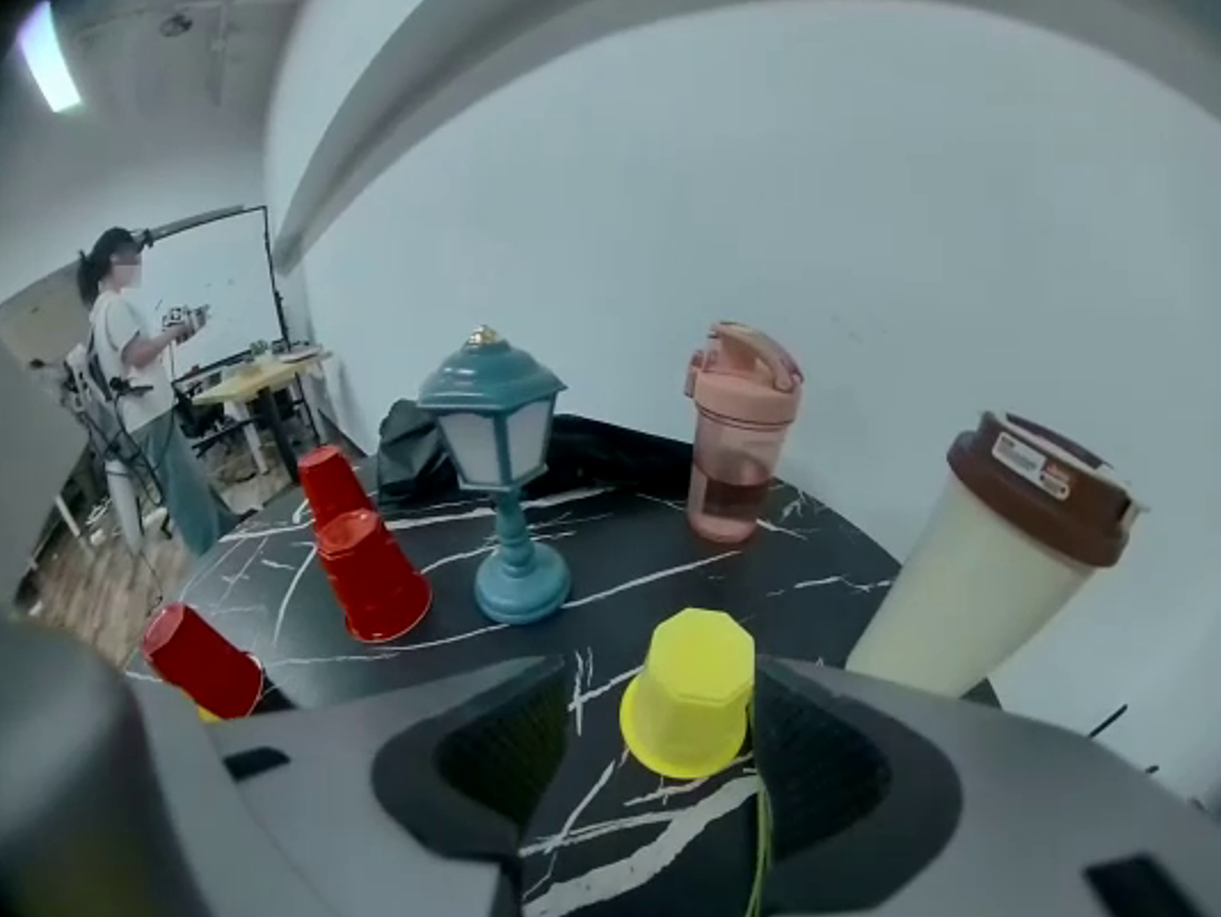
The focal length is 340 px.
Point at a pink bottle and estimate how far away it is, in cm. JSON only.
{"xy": [744, 387], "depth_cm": 24.9}
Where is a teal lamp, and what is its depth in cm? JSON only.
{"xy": [490, 399], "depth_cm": 14.8}
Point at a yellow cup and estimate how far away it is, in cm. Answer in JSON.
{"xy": [684, 712], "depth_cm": 13.3}
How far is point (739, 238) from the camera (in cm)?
34.0
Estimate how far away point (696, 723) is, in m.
0.135
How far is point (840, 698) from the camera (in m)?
0.063
